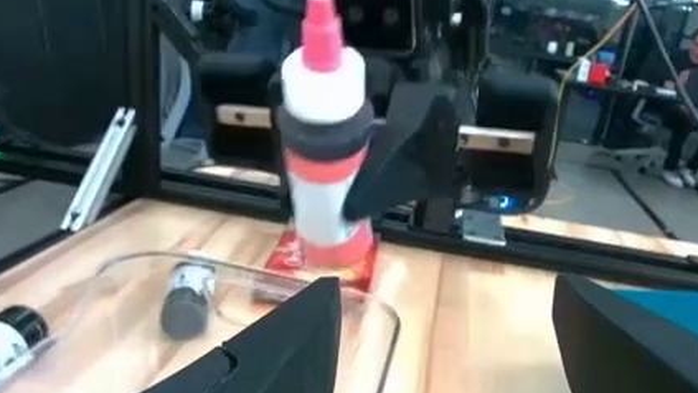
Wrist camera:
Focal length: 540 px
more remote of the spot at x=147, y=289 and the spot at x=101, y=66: the spot at x=101, y=66
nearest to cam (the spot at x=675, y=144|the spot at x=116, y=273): the spot at x=116, y=273
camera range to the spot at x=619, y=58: 3866 mm
